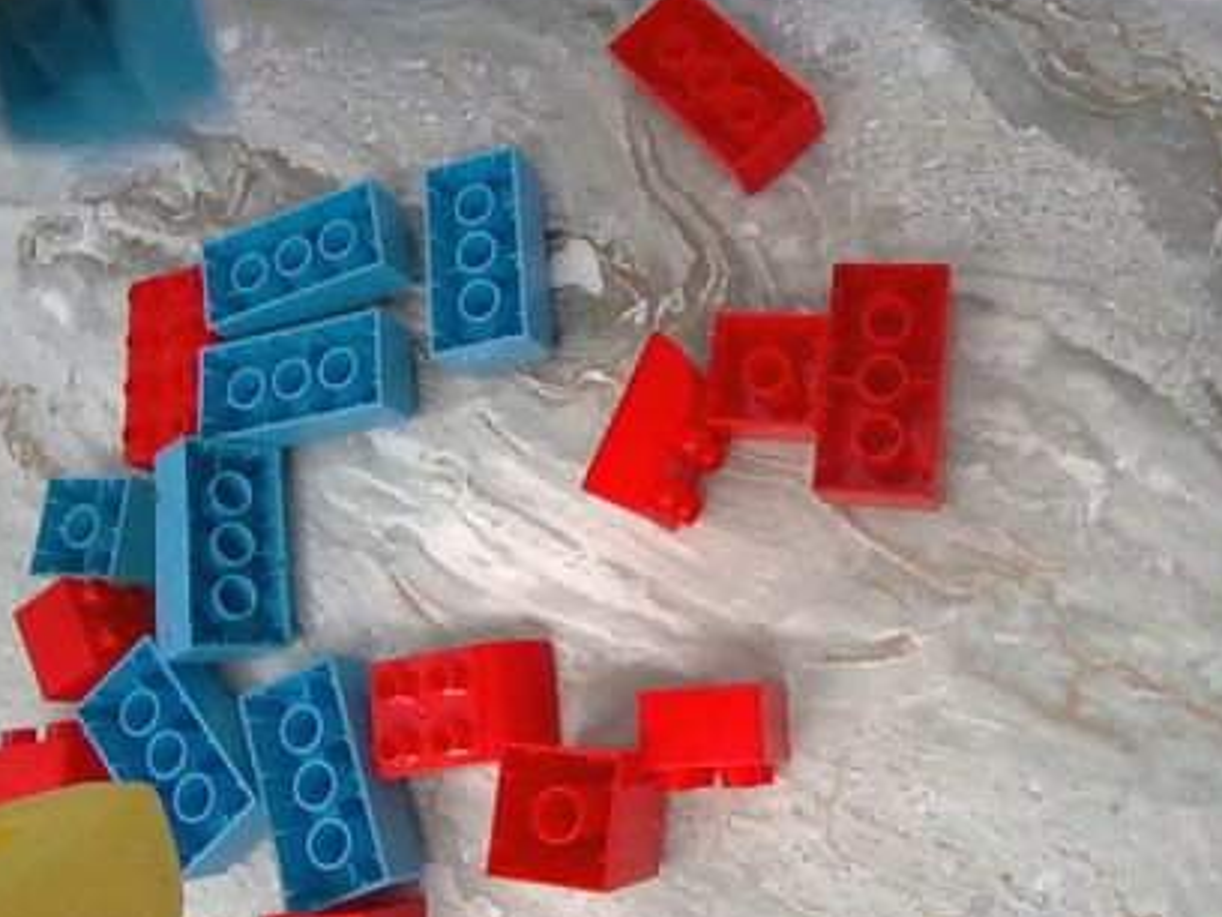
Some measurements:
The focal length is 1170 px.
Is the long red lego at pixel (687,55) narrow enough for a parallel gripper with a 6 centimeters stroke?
yes
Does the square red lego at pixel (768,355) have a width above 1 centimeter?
yes
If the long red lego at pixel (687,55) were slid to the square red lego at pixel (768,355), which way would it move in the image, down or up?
down
